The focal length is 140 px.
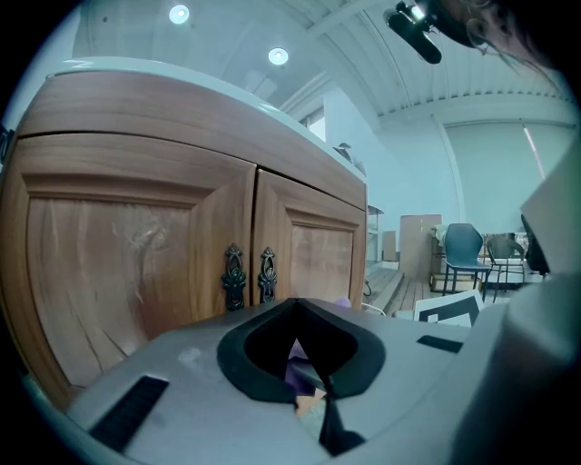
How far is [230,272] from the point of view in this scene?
0.106 meters

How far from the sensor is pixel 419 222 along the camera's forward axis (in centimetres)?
154.8

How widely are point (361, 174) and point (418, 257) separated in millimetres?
2079

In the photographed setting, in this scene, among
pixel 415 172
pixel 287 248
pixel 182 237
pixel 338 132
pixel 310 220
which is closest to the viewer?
pixel 182 237

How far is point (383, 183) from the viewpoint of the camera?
1938 mm

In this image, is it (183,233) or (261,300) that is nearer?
(183,233)

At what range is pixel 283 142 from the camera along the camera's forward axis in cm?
14.6

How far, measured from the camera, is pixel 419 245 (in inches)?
60.33

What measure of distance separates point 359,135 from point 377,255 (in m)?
2.275

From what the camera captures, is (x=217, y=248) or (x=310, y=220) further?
(x=310, y=220)

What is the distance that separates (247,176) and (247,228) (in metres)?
0.048

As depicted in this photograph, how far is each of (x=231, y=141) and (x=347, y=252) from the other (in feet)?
0.829

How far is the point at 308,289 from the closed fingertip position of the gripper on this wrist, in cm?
7.9

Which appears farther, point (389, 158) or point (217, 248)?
point (389, 158)

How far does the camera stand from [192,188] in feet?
0.294

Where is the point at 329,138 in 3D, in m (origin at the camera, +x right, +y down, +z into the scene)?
(0.836, -2.161, 2.736)

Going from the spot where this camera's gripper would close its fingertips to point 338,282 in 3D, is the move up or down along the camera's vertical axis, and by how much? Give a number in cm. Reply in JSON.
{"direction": "down", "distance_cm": 3.9}

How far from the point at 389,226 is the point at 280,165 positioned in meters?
2.273

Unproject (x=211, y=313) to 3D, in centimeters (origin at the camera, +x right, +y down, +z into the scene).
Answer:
(-7.0, 6.9, 9.7)

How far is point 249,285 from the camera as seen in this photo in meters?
0.119

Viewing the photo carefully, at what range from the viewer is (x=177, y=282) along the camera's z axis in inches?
3.37

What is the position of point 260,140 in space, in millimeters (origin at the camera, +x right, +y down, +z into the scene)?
(-34, -97, 127)

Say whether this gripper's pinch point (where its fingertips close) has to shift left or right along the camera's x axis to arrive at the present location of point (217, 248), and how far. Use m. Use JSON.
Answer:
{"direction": "left", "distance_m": 0.069}

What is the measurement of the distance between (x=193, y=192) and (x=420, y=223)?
2377 millimetres

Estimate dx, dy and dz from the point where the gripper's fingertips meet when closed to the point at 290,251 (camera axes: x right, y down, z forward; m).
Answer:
(-0.011, -0.032, 0.050)

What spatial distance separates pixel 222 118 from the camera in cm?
9.9

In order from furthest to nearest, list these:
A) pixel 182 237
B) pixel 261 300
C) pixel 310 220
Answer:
1. pixel 310 220
2. pixel 261 300
3. pixel 182 237
